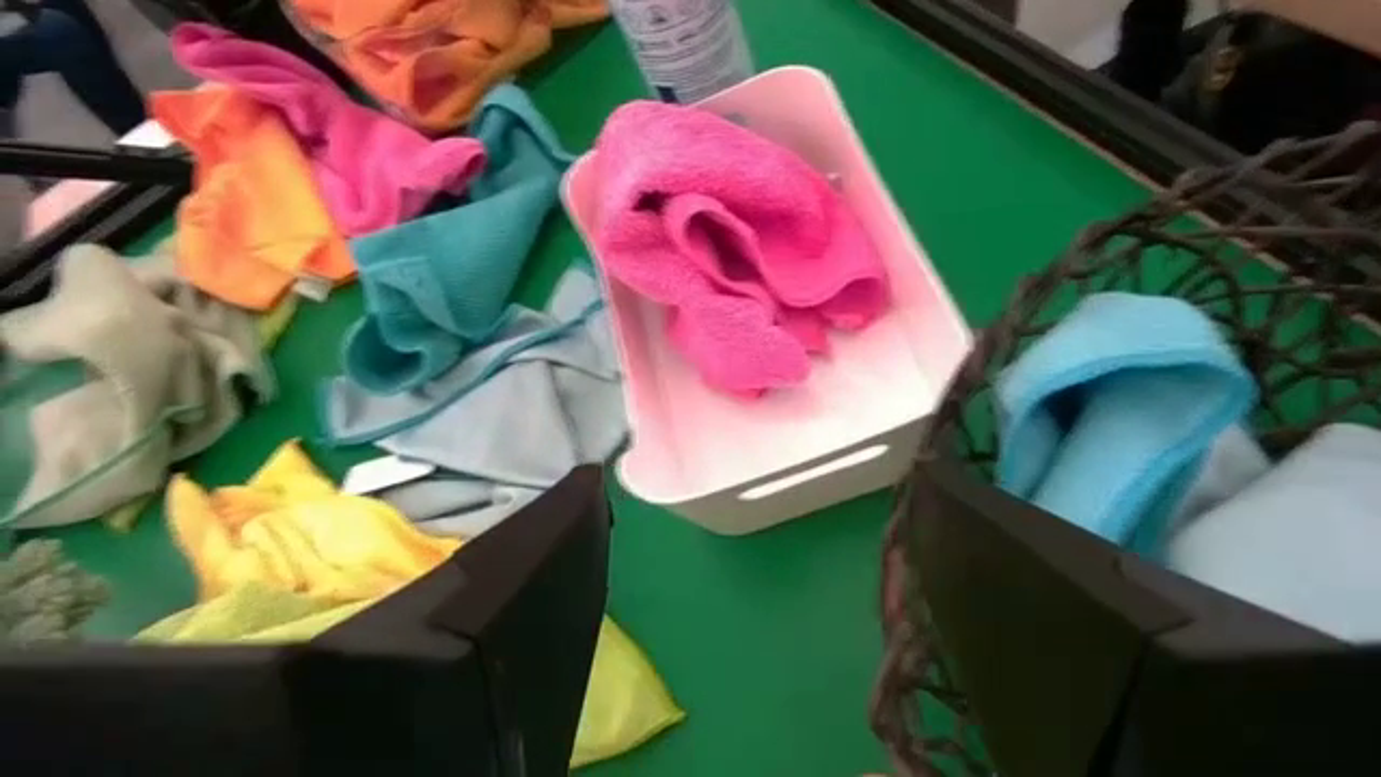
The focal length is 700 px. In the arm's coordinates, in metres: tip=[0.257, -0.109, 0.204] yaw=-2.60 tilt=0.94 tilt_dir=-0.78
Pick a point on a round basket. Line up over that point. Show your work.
Round basket: at (1291, 201)
Where the gripper would land: (882, 686)
Error right in the picture ≈ 0.156 m
Error up in the picture ≈ 0.125 m
Picture right, in the arm's axes = (cos(yaw), sin(yaw)) = (cos(-2.60), sin(-2.60)) = (-0.857, -0.516)
Picture up, in the arm's axes = (-sin(yaw), cos(yaw)) = (0.516, -0.857)
Move = error right × picture right + error up × picture up = 0.156 × (-0.857, -0.516) + 0.125 × (0.516, -0.857) = (-0.069, -0.188) m
Target = tip + move = (0.257, -0.109) + (-0.069, -0.188) = (0.188, -0.297) m
Distance to move = √((-0.069)² + (-0.188)²) = 0.200 m
Lined up before the move (within 0.02 m)? 0.200 ≥ 0.02, so no
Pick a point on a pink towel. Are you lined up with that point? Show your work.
Pink towel: at (730, 236)
Where the gripper would land: (882, 686)
Error right in the picture ≈ -0.035 m
Error up in the picture ≈ 0.181 m
Picture right, in the arm's axes = (cos(yaw), sin(yaw)) = (cos(-2.60), sin(-2.60)) = (-0.857, -0.516)
Picture up, in the arm's axes = (-sin(yaw), cos(yaw)) = (0.516, -0.857)
Move = error right × picture right + error up × picture up = -0.035 × (-0.857, -0.516) + 0.181 × (0.516, -0.857) = (0.123, -0.137) m
Target = tip + move = (0.257, -0.109) + (0.123, -0.137) = (0.380, -0.246) m
Distance to move = √(0.123² + (-0.137)²) = 0.184 m
Lined up (within 0.02 m)? 0.184 ≥ 0.02, so no
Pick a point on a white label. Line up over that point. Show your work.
White label: at (682, 33)
Where the gripper would land: (882, 686)
Error right in the picture ≈ -0.046 m
Error up in the picture ≈ 0.287 m
Picture right, in the arm's axes = (cos(yaw), sin(yaw)) = (cos(-2.60), sin(-2.60)) = (-0.857, -0.516)
Picture up, in the arm's axes = (-sin(yaw), cos(yaw)) = (0.516, -0.857)
Move = error right × picture right + error up × picture up = -0.046 × (-0.857, -0.516) + 0.287 × (0.516, -0.857) = (0.188, -0.222) m
Target = tip + move = (0.257, -0.109) + (0.188, -0.222) = (0.445, -0.331) m
Distance to move = √(0.188² + (-0.222)²) = 0.291 m
Lined up before the move (within 0.02 m)? 0.291 ≥ 0.02, so no
